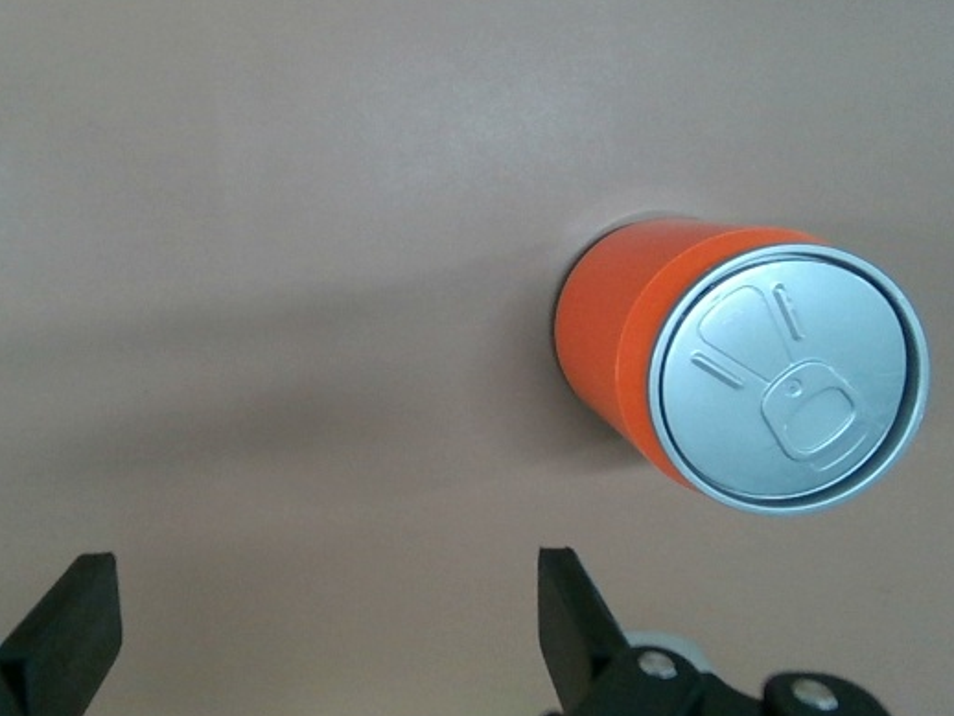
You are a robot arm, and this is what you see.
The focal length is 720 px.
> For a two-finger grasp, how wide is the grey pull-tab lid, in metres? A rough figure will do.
0.16 m
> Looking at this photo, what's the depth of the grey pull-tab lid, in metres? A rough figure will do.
0.42 m
